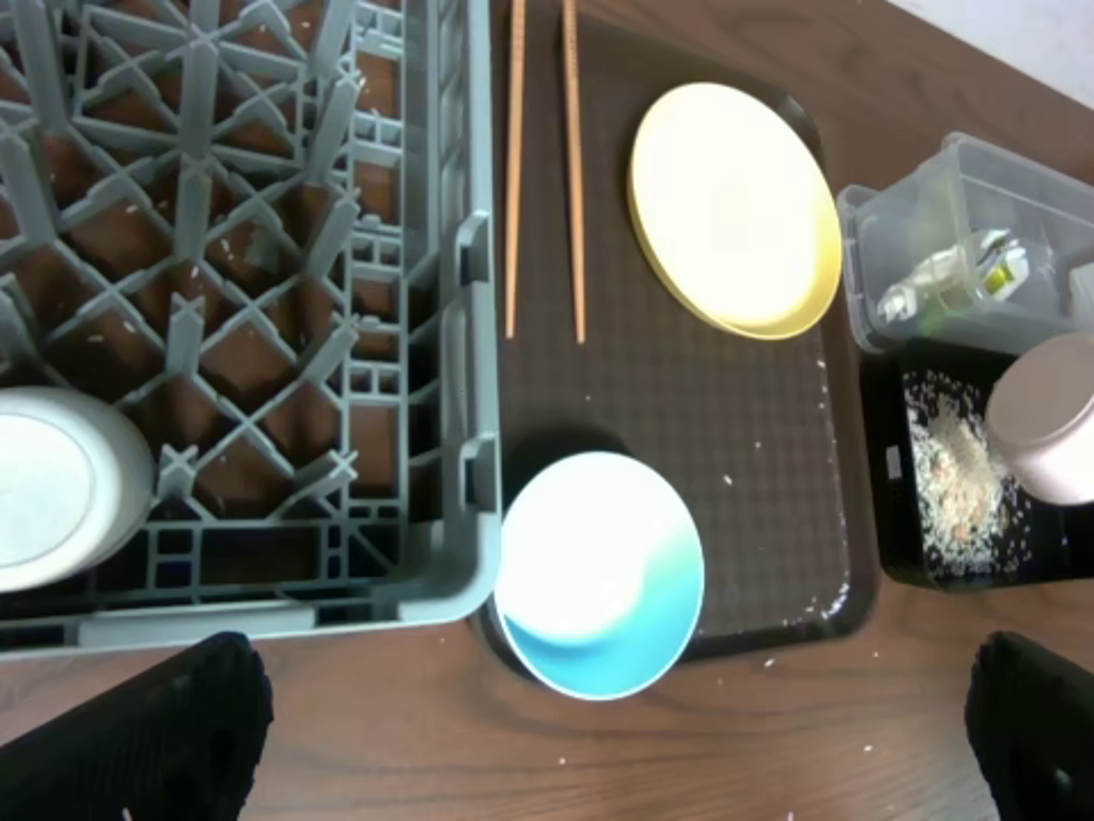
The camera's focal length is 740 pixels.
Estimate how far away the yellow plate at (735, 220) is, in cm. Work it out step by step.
Real size ≈ 18.2 cm
Edges: (673, 92), (793, 333)
Size in pixels = sqrt((793 - 673)^2 + (333 - 92)^2) = 269 px
Depth = focal length * real size / size in pixels = 740 * 18.2 / 269 = 50.1 cm
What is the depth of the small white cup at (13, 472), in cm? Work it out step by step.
Real size ≈ 5.8 cm
Edges: (13, 388), (13, 589)
Size in pixels = 589 - 388 = 201 px
Depth = focal length * real size / size in pixels = 740 * 5.8 / 201 = 21.4 cm
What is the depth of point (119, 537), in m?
0.239
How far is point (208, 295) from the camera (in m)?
0.333
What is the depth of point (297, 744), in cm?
32.6
